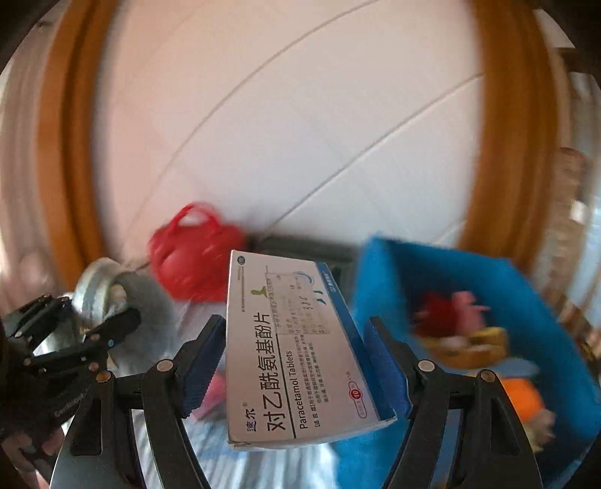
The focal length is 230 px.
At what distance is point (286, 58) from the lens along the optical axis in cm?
52.1

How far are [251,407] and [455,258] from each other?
1.895 feet

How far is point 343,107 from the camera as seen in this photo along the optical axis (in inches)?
23.19

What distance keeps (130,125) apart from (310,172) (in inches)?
28.27

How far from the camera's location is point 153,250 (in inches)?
22.90

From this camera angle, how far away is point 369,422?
0.07 meters

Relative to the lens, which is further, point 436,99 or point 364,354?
point 436,99

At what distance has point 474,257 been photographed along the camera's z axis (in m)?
0.46

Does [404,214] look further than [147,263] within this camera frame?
No

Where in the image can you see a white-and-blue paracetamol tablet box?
(297, 350)

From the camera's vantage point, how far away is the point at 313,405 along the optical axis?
0.08 meters

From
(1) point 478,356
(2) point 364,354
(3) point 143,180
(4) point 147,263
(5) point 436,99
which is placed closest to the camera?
(2) point 364,354

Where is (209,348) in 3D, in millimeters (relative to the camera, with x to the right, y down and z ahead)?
(-37, 39, 88)

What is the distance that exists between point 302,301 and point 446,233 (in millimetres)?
841

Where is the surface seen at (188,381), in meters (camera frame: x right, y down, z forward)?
(-0.037, 0.044, 0.066)

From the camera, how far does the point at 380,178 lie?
68.1 centimetres

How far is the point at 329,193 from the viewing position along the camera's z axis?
71.7 cm

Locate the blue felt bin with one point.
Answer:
[526,297]

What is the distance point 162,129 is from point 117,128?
0.25 metres
